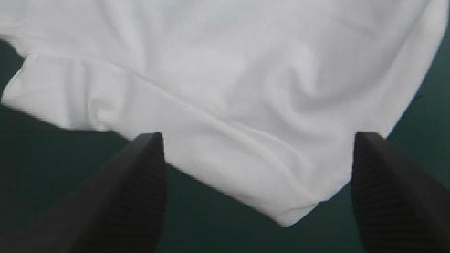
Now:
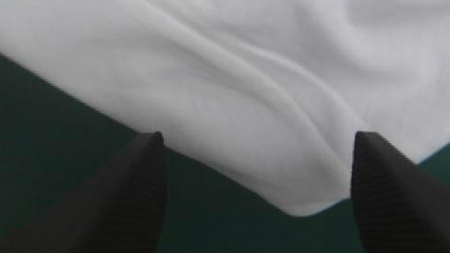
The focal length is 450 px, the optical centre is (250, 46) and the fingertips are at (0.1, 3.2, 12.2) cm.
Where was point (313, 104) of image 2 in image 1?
[286, 158]
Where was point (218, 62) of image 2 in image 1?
[235, 137]
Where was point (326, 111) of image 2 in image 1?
[293, 161]
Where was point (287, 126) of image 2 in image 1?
[274, 170]
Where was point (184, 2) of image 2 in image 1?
[216, 108]
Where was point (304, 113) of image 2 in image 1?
[282, 163]
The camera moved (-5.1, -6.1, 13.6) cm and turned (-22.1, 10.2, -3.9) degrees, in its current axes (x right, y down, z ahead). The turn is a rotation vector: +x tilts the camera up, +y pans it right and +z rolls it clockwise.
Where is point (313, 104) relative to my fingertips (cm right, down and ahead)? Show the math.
Match in image 1: (286, 158)
Lens distortion: small
Corrected for the turn = (286, 158) rotated by (22.1, -10.2, 3.9) degrees = (203, -19)
Disparity in y = -19 - 104 = -123 px
Pixels from centre = -19 - 46 = -65 px
Depth = (focal length * move down - pixels from centre * move ahead) / disparity = (450 * (-6.1) - (-65) * 13.6) / (-123) = (-2745 - (-884)) / (-123) = -1861 / (-123) = 15.1 cm
Right of the camera = (x - centre x) * depth / focal length = (313 - 250) * 15.1 / 450 = 2.1 cm
Down from the camera = (y - centre y) * depth / focal length = (104 - 46) * 15.1 / 450 = 1.9 cm
Offset = (right, down, depth) - fingertips = (2.1, 1.9, 15.1) - (0.1, 3.2, 12.2) = (2.0, -1.3, 2.9) cm
Between the fingers? no
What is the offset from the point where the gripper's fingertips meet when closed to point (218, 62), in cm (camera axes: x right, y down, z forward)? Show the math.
Match in image 1: (235, 137)
Lens distortion: small
Corrected for the turn = (235, 137) rotated by (22.1, -10.2, 3.9) degrees = (152, -43)
Disparity in y = -43 - 62 = -105 px
Pixels from centre = -43 - 46 = -89 px
Depth = (focal length * move down - pixels from centre * move ahead) / disparity = (450 * (-6.1) - (-89) * 13.6) / (-105) = (-2745 - (-1210.4)) / (-105) = -1534.6 / (-105) = 14.6 cm
Right of the camera = (x - centre x) * depth / focal length = (218 - 250) * 14.6 / 450 = -1.0 cm
Down from the camera = (y - centre y) * depth / focal length = (62 - 46) * 14.6 / 450 = 0.5 cm
Offset = (right, down, depth) - fingertips = (-1.0, 0.5, 14.6) - (0.1, 3.2, 12.2) = (-1.1, -2.7, 2.4) cm
Between the fingers? no
